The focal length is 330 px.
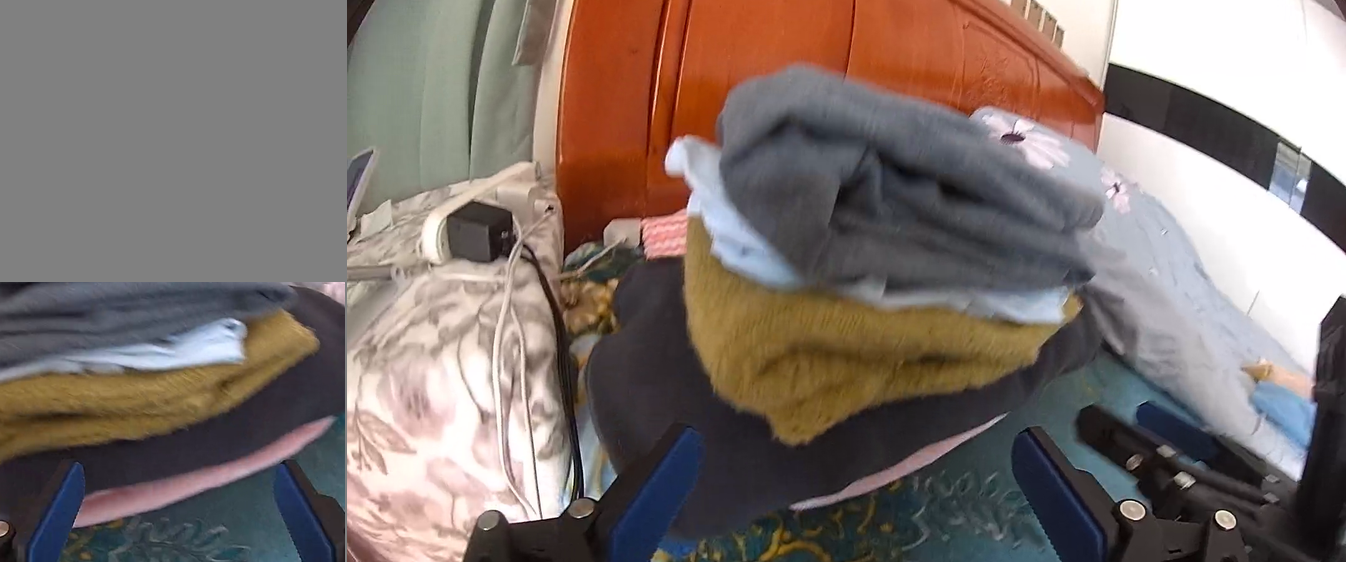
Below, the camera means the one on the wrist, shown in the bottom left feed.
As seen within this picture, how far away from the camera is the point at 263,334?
19.9cm

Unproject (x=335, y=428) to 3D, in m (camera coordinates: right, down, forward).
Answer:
(0.162, 0.011, 0.296)

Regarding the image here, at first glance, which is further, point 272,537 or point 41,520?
point 272,537

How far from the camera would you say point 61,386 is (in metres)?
0.178

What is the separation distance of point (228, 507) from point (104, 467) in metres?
0.106

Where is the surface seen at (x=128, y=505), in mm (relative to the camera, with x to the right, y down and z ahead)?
(-35, 67, 253)

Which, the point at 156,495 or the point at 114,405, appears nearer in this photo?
the point at 114,405

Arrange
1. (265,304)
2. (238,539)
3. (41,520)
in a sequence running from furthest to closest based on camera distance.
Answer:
1. (238,539)
2. (265,304)
3. (41,520)

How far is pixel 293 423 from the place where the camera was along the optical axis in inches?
8.44

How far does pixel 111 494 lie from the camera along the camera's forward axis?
25.2cm

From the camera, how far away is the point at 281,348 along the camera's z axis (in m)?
0.198

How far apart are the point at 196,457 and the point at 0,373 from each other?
0.449ft

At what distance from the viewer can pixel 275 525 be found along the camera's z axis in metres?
0.230

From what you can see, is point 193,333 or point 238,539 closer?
point 193,333

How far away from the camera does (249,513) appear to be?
24.5 centimetres

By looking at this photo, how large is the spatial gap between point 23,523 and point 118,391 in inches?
4.48

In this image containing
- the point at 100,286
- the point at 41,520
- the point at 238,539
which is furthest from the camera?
the point at 238,539

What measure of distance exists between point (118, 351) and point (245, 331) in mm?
82

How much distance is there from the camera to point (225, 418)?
8.29 inches

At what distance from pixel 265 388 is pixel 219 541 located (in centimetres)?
11.6

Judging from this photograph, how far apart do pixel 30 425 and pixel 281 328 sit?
0.172m

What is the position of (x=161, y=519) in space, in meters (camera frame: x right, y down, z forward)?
(-0.009, 0.079, 0.255)

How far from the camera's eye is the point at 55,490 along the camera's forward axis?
0.091 meters
